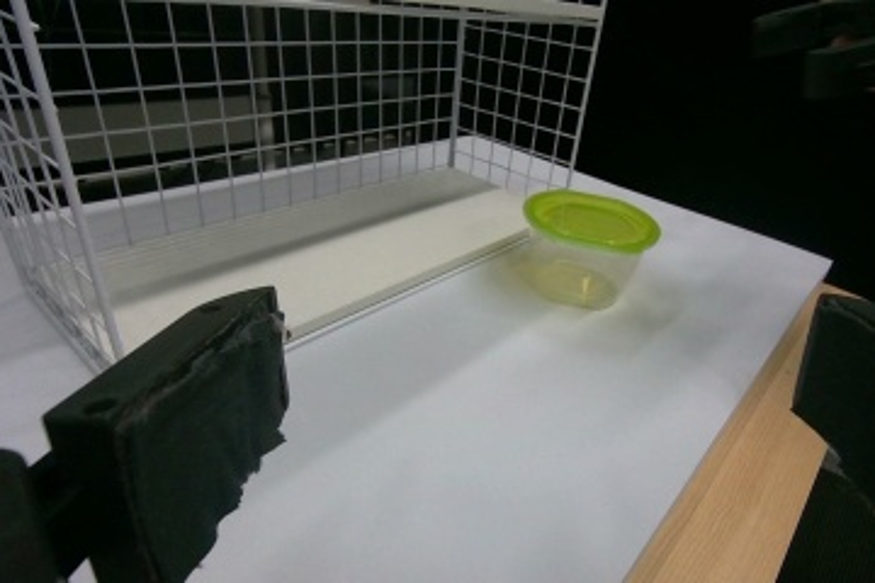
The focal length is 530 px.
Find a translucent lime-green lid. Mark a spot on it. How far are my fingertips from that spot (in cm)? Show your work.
Where the fingertips would meet: pixel (536, 326), depth ≈ 11.4 cm
Translucent lime-green lid: pixel (591, 219), depth ≈ 42.7 cm
Forward = object depth - fingertip depth = 42.7 - 11.4 = 31.3 cm
Right of the fingertips ≈ 7.2 cm
Down from the fingertips ≈ -6.6 cm
Total distance = √(forward² + right² + down²) = √(31.3² + 7.2² + (-6.6)²) = 32.8 cm
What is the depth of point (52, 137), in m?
0.21
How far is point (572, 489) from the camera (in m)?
0.26
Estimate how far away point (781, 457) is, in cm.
32.2
